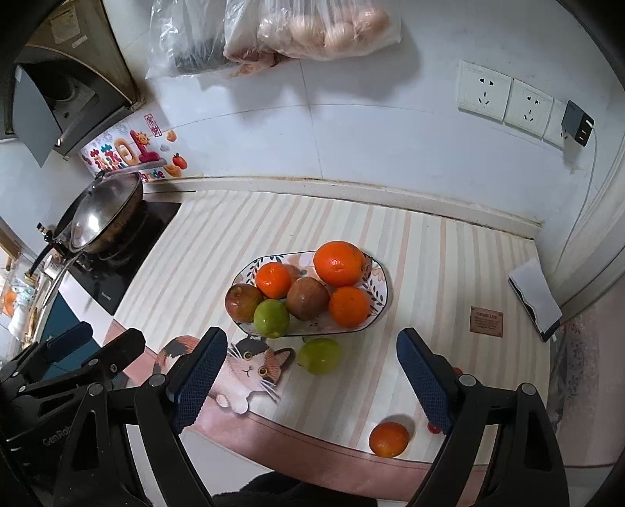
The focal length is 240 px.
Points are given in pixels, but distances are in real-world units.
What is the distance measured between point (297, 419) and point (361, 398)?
0.330 feet

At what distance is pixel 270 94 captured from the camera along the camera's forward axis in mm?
369

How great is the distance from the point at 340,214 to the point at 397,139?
206 mm

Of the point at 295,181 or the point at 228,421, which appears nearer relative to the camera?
the point at 228,421

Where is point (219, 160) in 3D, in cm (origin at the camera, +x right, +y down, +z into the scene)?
(-24.3, -27.7, 56.3)

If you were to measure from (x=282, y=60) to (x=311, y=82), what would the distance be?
8.2 centimetres

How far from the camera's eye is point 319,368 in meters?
0.316

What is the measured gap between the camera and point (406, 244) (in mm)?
450

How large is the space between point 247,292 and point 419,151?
397mm

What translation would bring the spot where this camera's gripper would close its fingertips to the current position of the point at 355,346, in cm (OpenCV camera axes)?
(6.9, 9.3, 23.3)

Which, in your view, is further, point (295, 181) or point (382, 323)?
point (295, 181)

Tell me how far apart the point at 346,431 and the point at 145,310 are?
19.52 inches

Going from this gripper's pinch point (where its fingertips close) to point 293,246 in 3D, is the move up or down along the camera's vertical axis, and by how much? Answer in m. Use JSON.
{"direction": "up", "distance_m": 0.073}

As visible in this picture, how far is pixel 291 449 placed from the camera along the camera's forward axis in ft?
0.930

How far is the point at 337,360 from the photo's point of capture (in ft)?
1.092

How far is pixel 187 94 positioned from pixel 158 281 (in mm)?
454

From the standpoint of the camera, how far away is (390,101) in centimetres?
32.1

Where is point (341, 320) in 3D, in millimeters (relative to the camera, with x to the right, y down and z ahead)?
(45, 82, 345)

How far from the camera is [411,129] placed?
1.151 ft

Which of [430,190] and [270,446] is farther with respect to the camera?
[430,190]

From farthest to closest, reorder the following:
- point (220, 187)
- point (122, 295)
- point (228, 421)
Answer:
point (220, 187)
point (122, 295)
point (228, 421)

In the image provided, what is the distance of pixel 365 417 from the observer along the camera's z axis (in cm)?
29.7

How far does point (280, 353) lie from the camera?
1.231ft

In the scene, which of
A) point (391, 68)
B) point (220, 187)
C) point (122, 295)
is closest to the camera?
point (391, 68)

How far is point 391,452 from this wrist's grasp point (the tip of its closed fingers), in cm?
25.0

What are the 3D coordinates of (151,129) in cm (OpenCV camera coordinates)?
(-46.3, -39.2, 50.2)

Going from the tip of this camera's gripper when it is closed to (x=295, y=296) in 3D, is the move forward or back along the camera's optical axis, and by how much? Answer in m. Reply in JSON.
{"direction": "forward", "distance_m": 0.226}
